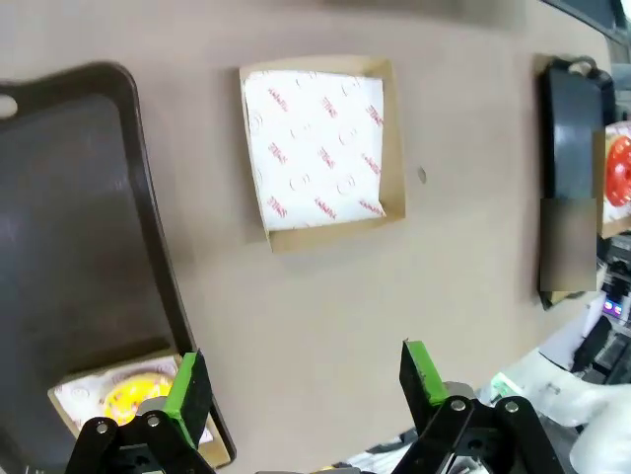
Question: Does the empty box near (x=320, y=148) appear closer to the camera than the surface at (x=510, y=272) in this picture? (Y/N)
Answer: Y

Question: Checking: how far is the surface at (x=563, y=293) from my camera right now in meters?
Answer: about 0.484 m

Question: Is it the surface at (x=42, y=130) or the surface at (x=131, y=349) that's closer to the camera?
Answer: the surface at (x=42, y=130)

Question: How far are the surface at (x=563, y=293) and the empty box near (x=320, y=148) from each other in meters?
Answer: about 0.474 m

Question: the depth at the surface at (x=621, y=282) in meters?
Answer: about 1.521 m

Question: The surface at (x=330, y=352) or the surface at (x=486, y=321), farther from camera?
Answer: the surface at (x=486, y=321)

